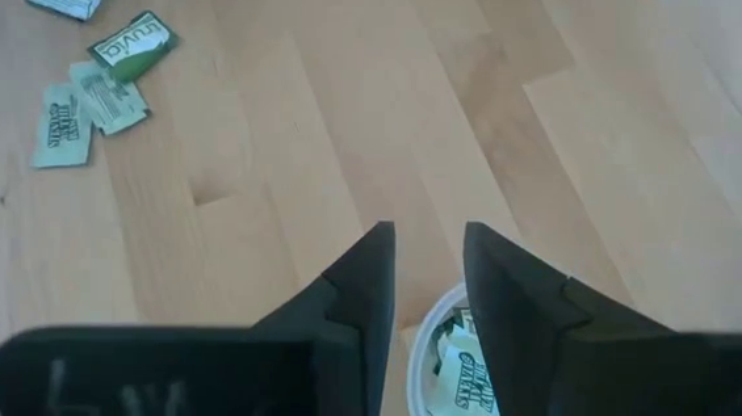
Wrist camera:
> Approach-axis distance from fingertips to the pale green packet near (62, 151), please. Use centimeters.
16.1 centimeters
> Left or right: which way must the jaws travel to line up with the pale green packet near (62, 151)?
left
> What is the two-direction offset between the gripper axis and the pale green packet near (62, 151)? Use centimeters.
left: 21.5 centimeters, down: 2.2 centimeters
